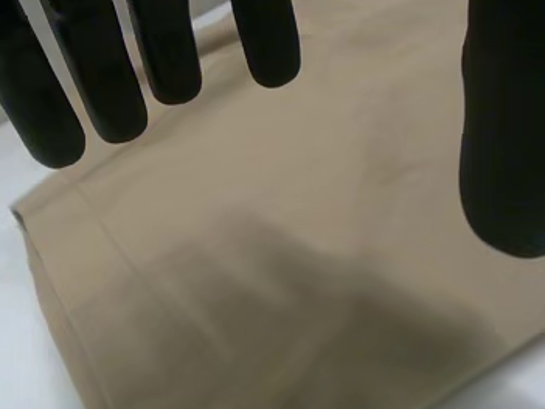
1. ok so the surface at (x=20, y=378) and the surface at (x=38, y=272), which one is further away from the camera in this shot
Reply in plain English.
The surface at (x=38, y=272) is the farther one.
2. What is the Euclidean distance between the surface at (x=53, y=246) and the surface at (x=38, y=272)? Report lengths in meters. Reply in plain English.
Best guess: 0.023 metres.
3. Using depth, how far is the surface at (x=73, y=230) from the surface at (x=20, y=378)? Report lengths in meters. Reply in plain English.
Roughly 0.120 metres.
